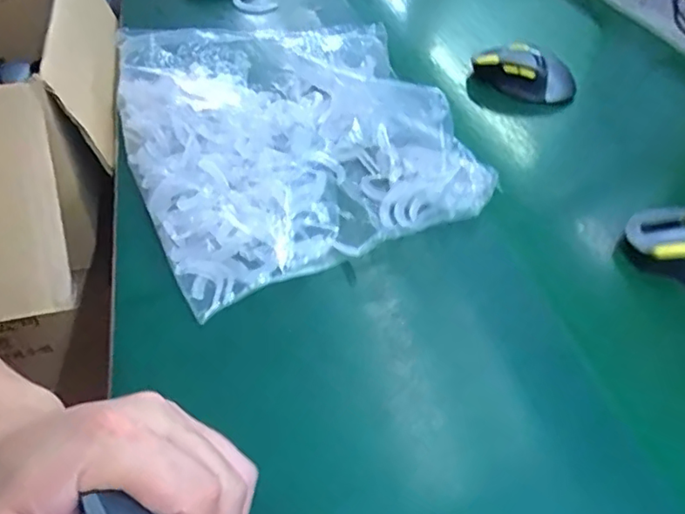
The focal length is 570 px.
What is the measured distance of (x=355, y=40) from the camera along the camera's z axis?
606 mm

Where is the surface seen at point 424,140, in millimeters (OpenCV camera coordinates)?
(71, -100, 491)

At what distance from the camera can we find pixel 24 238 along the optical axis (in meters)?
0.44

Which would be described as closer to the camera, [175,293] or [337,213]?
[175,293]

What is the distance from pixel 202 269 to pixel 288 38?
286 millimetres

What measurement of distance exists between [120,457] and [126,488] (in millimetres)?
12

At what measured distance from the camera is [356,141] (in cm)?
52.4

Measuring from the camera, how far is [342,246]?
43.3 centimetres

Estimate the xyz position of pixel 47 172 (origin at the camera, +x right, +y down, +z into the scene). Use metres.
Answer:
(-0.232, -0.067, 0.447)

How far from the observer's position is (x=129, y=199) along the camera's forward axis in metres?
0.48

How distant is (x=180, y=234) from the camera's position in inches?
17.41

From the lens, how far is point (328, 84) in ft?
1.88

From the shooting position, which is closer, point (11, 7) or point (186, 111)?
point (186, 111)

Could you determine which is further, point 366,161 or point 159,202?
point 366,161

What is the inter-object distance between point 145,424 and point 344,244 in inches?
9.22

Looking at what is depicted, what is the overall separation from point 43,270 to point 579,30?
0.79m

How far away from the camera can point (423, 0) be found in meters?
1.27

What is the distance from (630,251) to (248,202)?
0.30 meters

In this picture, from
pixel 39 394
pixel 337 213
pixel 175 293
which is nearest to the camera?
pixel 39 394

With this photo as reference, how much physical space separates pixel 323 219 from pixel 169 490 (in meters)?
0.28

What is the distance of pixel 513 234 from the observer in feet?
1.58

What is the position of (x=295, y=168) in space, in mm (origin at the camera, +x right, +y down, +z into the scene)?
(-42, -78, 503)

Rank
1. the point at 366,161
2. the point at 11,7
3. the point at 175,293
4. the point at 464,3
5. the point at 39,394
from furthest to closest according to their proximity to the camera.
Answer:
the point at 464,3 > the point at 11,7 > the point at 366,161 > the point at 175,293 > the point at 39,394
